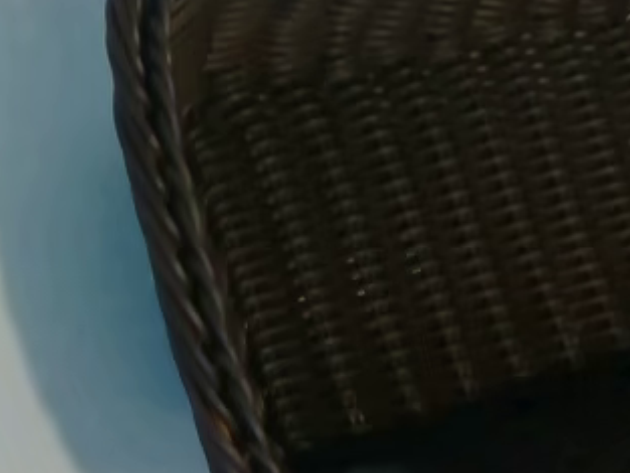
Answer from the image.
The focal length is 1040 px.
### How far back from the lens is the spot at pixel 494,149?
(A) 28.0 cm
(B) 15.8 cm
A

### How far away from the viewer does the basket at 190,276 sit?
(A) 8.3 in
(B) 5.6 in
A

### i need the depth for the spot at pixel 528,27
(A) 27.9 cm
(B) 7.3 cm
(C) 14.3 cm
A

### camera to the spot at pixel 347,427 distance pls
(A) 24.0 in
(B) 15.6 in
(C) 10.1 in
C

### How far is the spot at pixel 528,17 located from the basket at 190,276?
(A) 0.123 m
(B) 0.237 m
A

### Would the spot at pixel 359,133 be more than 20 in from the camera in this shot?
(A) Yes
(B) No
B

